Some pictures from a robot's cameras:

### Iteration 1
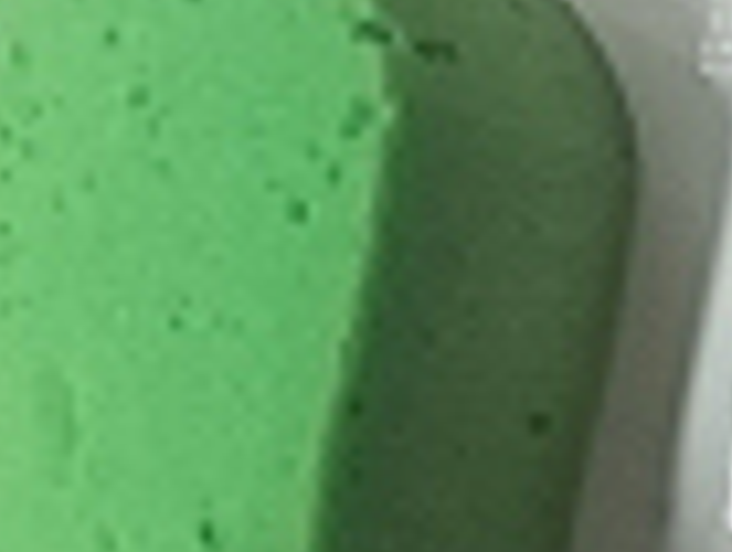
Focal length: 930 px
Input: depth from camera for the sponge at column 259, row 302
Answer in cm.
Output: 11.9 cm
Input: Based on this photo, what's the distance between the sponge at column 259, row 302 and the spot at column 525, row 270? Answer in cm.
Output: 3.8 cm

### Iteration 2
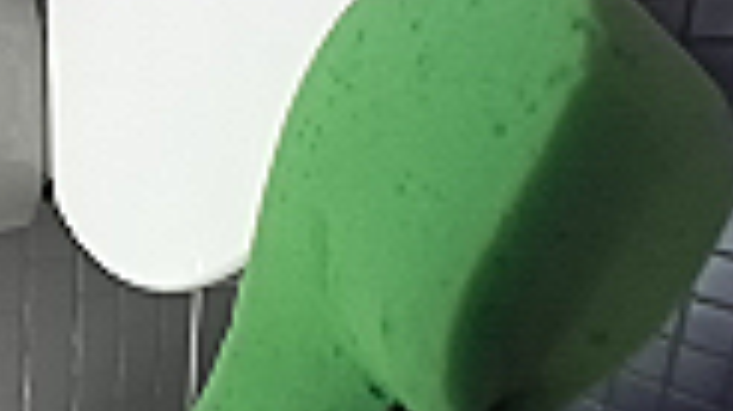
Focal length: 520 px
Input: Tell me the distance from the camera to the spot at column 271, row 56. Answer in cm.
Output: 29.2 cm
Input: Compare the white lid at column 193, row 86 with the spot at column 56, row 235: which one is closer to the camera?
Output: the white lid at column 193, row 86
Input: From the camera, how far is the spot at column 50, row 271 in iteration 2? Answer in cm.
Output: 83.9 cm
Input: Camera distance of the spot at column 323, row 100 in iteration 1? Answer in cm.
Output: 11.5 cm

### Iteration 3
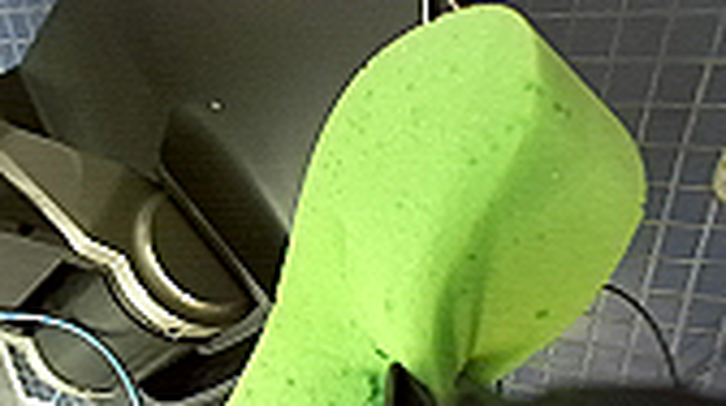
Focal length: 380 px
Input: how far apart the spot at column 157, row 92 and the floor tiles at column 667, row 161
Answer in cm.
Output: 59.4 cm
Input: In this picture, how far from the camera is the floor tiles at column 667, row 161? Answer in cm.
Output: 48.0 cm
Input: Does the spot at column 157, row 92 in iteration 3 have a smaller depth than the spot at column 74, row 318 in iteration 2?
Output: yes
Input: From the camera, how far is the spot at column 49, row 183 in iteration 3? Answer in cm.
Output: 24.5 cm
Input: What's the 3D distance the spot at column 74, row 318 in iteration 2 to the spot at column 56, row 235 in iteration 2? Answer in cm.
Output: 15.7 cm
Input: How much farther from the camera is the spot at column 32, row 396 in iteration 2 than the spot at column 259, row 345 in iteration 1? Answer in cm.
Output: 74.5 cm
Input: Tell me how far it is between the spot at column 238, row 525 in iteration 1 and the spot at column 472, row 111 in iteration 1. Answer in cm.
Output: 6.1 cm
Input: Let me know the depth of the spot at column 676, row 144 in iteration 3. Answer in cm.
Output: 47.1 cm
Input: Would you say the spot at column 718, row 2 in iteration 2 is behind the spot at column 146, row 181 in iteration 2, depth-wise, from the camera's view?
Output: yes
